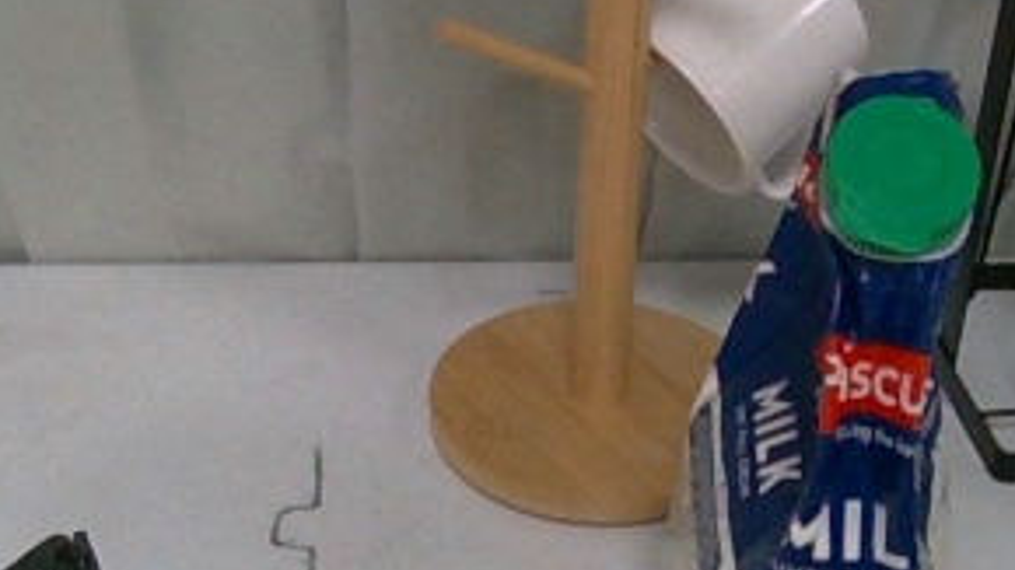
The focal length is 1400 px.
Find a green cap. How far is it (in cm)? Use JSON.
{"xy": [897, 183], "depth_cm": 26.6}
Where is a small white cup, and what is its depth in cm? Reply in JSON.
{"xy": [757, 33], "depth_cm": 45.0}
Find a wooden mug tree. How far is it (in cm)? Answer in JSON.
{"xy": [558, 400], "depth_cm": 51.6}
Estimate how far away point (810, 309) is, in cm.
29.6
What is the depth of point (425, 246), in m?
0.613
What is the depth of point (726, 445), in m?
0.341
